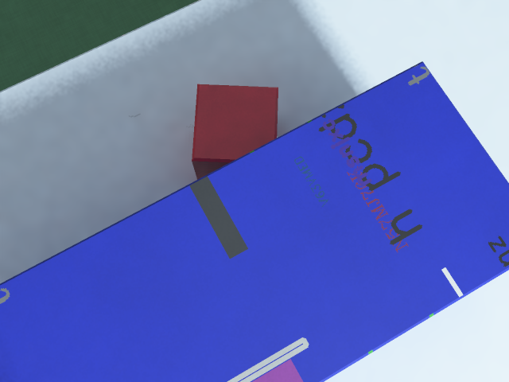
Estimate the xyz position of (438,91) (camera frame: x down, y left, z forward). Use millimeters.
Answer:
(-35, -66, 202)

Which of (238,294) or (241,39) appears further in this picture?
(241,39)

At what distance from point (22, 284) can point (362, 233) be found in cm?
11.2

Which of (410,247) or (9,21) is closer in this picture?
(410,247)

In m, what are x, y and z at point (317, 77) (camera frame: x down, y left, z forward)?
(-0.056, -0.031, 0.277)

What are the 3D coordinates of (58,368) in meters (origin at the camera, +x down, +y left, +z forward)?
(0.055, 0.061, 0.176)

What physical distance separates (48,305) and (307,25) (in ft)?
0.603

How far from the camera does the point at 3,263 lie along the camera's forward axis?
0.825 feet

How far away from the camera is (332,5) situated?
11.35 inches

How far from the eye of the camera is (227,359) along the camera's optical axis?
0.580 feet

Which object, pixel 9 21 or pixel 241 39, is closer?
pixel 241 39

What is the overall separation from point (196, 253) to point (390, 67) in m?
0.151

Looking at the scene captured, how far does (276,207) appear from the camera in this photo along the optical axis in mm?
190

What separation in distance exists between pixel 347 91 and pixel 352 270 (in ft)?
0.389

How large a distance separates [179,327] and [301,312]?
0.129 feet

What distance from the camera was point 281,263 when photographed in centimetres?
18.5

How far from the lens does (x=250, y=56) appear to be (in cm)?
28.0

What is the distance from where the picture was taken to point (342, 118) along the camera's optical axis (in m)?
0.199

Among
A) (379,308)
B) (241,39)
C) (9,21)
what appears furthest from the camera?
(9,21)

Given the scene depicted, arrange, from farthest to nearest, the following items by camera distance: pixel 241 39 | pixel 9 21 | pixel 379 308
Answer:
pixel 9 21, pixel 241 39, pixel 379 308

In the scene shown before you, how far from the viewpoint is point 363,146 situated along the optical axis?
196 millimetres

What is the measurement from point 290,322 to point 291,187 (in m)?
0.045

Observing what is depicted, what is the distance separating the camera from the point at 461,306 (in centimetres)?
24.8
